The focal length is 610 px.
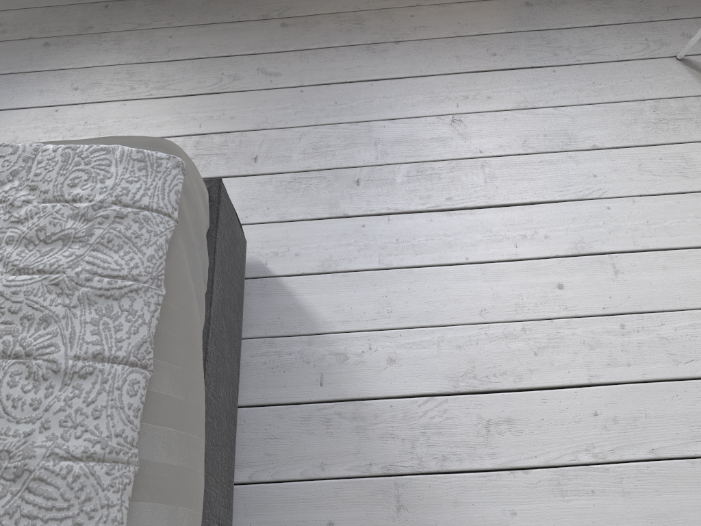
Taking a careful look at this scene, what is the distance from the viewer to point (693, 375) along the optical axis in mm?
1400

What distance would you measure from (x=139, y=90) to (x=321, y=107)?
24.1 inches

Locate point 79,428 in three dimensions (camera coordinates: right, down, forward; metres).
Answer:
(-0.37, 0.23, 0.84)

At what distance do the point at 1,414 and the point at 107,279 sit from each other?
0.24 meters

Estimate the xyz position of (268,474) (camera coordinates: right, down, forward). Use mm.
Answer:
(-184, 477, 1355)

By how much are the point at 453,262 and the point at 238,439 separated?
2.28 ft

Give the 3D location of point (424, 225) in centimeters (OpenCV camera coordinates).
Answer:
(20, -10, 166)

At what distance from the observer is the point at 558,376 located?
1.42 meters

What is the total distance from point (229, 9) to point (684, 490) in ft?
6.57

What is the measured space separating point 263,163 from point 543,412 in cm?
103

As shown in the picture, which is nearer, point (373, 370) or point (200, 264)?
point (200, 264)

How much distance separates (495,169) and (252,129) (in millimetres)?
745

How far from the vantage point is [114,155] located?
1.09 meters

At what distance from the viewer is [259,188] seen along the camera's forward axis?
176 centimetres

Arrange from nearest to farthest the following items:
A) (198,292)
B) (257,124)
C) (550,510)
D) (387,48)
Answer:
(198,292) → (550,510) → (257,124) → (387,48)

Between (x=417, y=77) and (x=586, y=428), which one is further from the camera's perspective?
(x=417, y=77)

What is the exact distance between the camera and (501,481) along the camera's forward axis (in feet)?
4.32

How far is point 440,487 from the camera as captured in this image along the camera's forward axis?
1.32 meters

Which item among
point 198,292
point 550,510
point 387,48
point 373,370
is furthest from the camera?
point 387,48

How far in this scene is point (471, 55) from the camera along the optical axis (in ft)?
6.48

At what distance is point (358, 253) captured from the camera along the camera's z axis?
5.35 ft

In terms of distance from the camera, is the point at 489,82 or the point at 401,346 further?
the point at 489,82

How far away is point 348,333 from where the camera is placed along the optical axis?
151 centimetres
